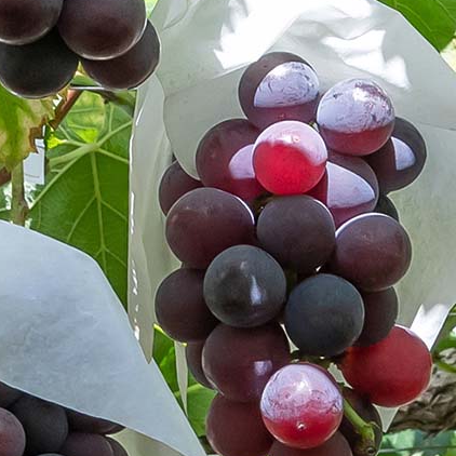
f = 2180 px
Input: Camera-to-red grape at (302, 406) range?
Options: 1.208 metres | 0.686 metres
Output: 0.686 metres
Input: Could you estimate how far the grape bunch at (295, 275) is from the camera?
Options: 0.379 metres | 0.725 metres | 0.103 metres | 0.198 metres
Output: 0.725 metres
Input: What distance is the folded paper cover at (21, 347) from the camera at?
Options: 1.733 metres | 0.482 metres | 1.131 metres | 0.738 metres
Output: 0.738 metres
